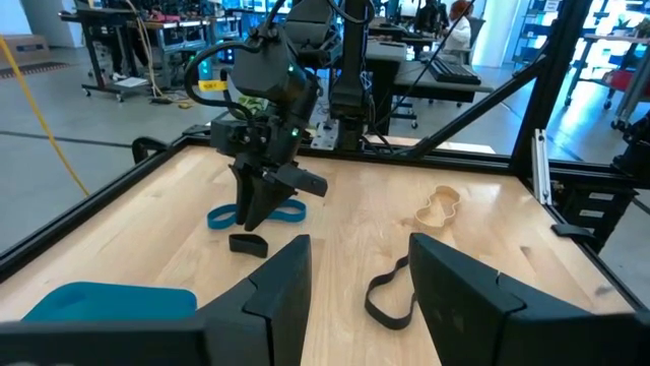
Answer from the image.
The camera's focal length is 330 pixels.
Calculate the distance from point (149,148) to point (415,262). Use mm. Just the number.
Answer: 696
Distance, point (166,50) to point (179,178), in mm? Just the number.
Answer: 4392
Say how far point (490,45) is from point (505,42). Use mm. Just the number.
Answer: 202
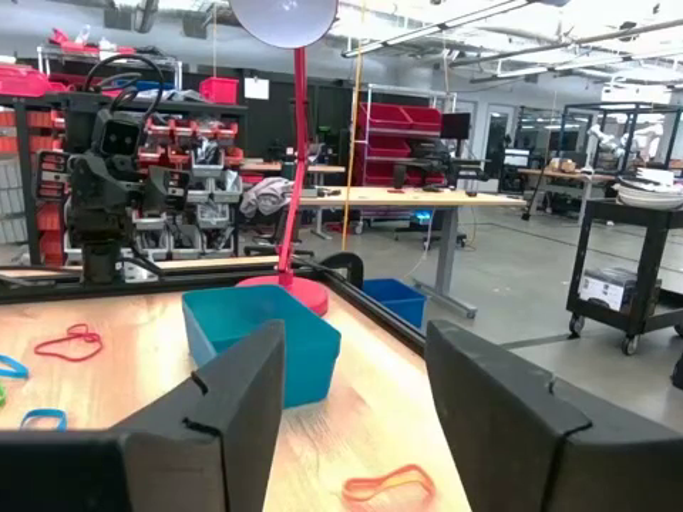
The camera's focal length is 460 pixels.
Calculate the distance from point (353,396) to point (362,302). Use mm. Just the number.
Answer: 252
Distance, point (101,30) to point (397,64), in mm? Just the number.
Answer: 3186
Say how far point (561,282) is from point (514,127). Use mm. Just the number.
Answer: 2529
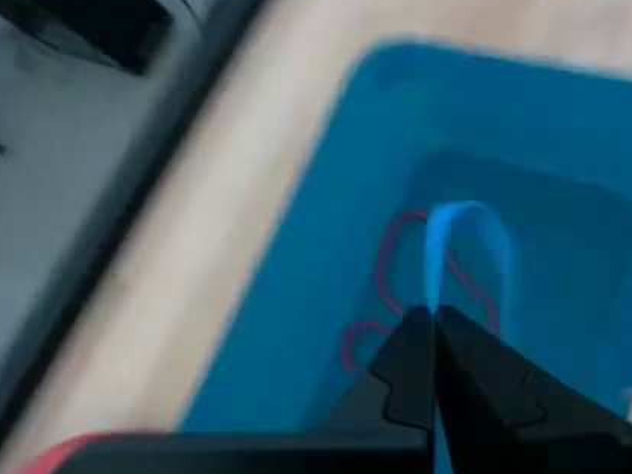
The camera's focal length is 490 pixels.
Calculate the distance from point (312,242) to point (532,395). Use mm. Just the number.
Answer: 139
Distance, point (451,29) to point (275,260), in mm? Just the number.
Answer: 157
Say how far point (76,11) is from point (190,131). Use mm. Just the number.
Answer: 1555
